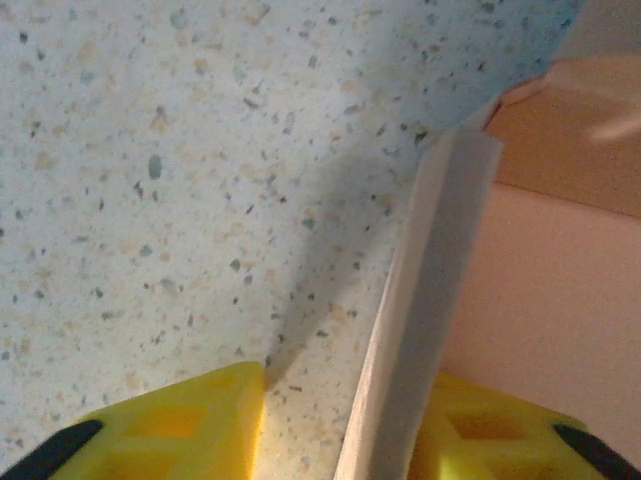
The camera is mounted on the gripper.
Distance of the surface at [28, 401] relative to the surface at [266, 81]? Give it in m.
0.098 m.
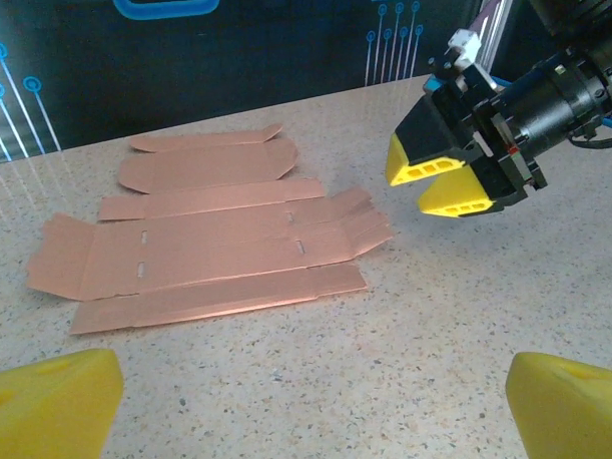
Distance of the surface at [246, 443] relative to the surface at [5, 58]? Give it in m.
0.477 m.
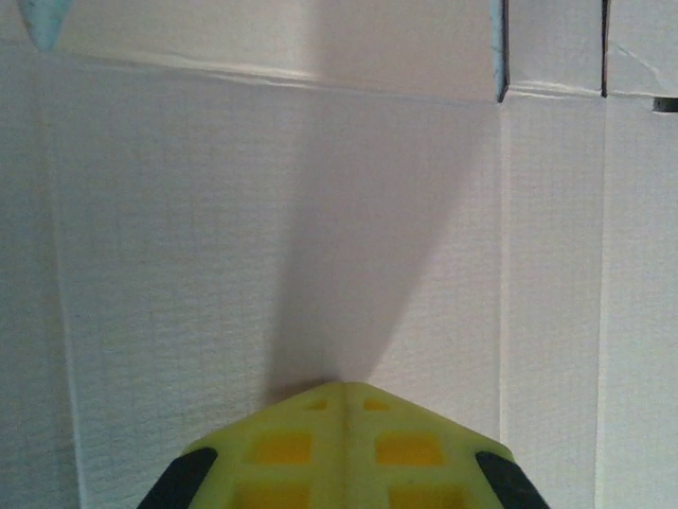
Distance of the surface at [342, 265] relative to the surface at [400, 404]? Give it in m.
0.032 m.
